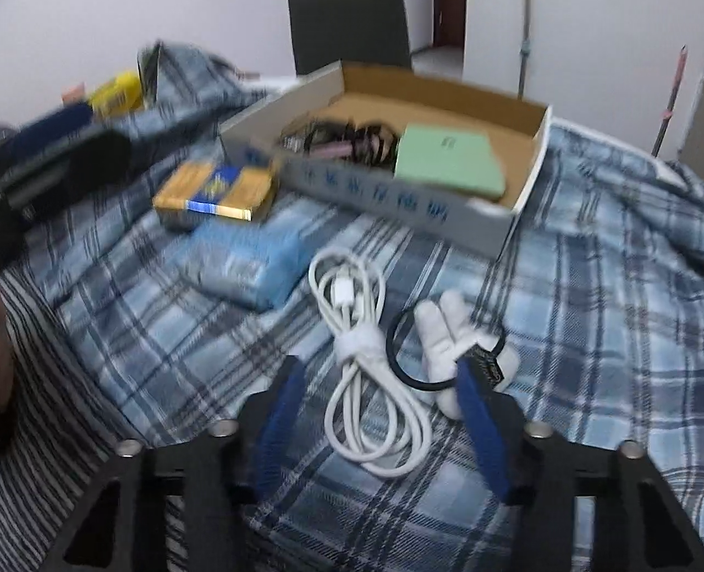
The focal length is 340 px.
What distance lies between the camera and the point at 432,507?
0.112 meters

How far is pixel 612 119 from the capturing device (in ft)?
2.850

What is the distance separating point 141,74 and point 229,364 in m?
0.371

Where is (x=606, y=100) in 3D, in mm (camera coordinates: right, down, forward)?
(925, -684, 837)

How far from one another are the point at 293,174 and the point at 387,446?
0.193 metres

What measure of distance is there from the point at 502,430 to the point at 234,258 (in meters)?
0.153

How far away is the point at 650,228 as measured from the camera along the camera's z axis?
0.641 feet

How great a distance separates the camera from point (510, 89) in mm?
1070

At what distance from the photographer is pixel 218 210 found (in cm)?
21.4

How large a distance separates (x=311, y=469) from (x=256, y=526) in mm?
37

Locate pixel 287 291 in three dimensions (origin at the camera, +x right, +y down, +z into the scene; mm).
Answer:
(-35, 3, 180)

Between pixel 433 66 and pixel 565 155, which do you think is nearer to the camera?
pixel 565 155

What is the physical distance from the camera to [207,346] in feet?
0.520

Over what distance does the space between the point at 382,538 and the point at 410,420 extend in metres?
0.053

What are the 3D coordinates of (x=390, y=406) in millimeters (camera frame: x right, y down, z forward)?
(15, 50, 132)

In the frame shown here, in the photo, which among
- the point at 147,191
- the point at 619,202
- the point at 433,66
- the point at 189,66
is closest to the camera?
the point at 619,202

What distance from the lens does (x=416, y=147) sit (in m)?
0.226

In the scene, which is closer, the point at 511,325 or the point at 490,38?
the point at 511,325

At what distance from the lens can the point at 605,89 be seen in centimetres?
81.0

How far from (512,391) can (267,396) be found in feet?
0.364

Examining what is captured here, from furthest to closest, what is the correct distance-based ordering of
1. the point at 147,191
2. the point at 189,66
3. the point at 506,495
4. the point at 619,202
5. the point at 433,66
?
the point at 433,66, the point at 189,66, the point at 147,191, the point at 619,202, the point at 506,495

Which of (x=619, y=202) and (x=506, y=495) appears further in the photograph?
(x=619, y=202)

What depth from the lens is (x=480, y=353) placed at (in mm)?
130
